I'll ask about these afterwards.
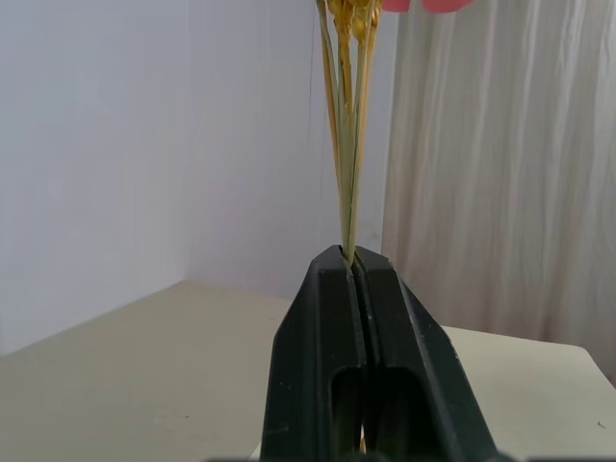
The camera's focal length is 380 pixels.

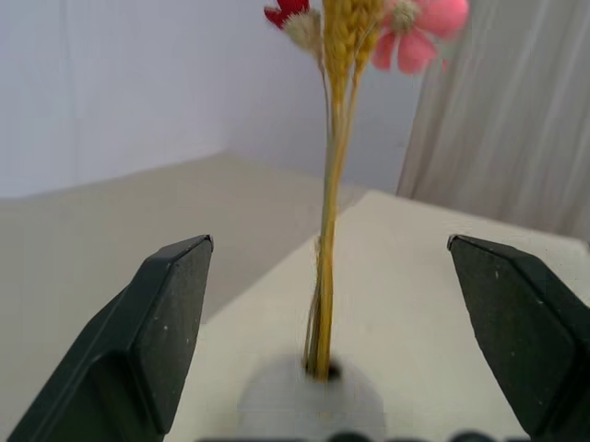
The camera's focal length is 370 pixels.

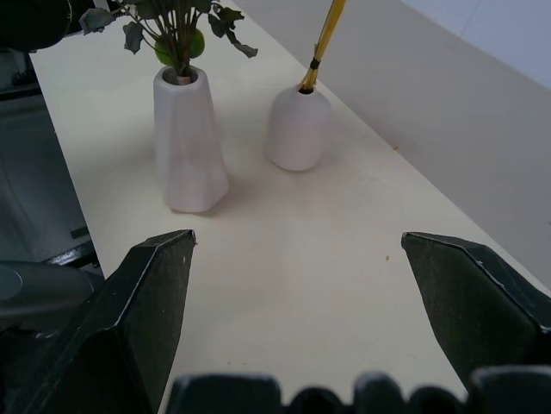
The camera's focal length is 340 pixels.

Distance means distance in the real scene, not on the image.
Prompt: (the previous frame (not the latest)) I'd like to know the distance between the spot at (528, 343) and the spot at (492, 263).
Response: I get 2.0 cm.

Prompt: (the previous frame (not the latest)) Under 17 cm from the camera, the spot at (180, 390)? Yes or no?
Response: Yes.

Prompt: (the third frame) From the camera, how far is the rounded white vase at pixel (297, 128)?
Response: It's about 34.3 cm away.

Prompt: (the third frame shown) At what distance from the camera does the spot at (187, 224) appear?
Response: Depth: 34.4 cm.

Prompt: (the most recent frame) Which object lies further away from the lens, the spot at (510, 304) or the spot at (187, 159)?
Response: I'd go with the spot at (187, 159).

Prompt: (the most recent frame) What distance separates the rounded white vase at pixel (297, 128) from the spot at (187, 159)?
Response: They're about 11.7 cm apart.

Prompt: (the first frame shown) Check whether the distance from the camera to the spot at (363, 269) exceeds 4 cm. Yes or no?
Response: Yes.

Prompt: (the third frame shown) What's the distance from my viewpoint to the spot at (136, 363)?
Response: Depth: 6.1 cm.

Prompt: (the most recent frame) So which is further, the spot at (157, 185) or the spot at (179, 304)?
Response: The spot at (157, 185) lies farther out.

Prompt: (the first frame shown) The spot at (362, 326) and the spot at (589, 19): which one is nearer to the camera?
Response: Looks like the spot at (362, 326).

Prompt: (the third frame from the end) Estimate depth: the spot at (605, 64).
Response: I'd say 119.1 cm.

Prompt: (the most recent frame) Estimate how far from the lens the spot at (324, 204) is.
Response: About 37.6 cm from the camera.

